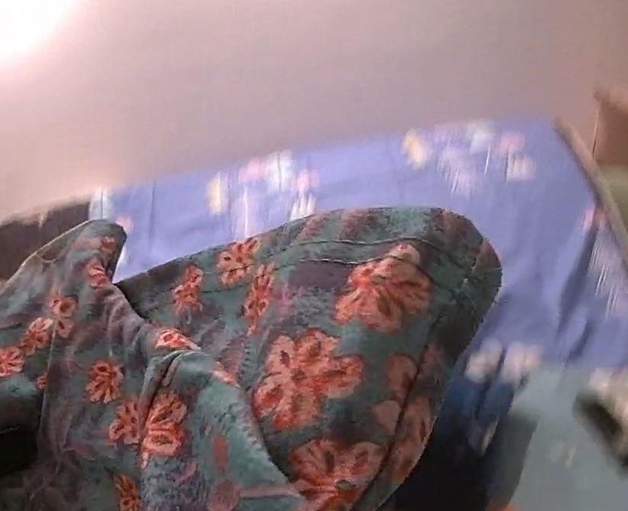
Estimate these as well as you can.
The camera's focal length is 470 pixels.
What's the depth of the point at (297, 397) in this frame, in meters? 0.093
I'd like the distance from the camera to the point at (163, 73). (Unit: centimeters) 147.8
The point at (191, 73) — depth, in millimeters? 1464
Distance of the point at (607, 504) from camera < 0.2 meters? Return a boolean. false
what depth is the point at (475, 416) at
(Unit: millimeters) 363
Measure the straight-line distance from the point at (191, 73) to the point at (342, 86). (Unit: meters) 0.490
